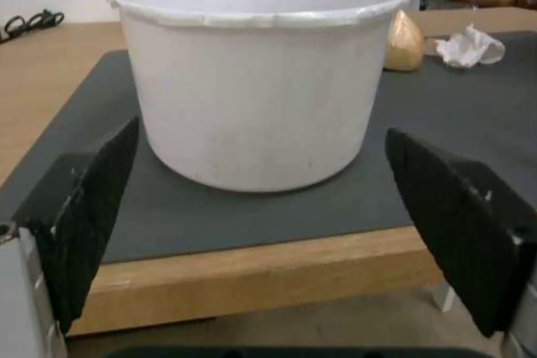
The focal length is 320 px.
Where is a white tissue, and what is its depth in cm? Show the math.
Location: (470, 48)
Endpoints: (444, 62), (493, 38)
Size in pixels = √((493 - 444)² + (62 - 38)²) = 55 px
Actual size ≈ 7.5 cm
Distance from the camera = focal length · actual size / size in pixels = 320 · 7.5 / 55 = 43.6 cm
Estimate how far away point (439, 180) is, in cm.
9.4
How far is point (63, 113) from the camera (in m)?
0.338
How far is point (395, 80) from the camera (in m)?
0.394
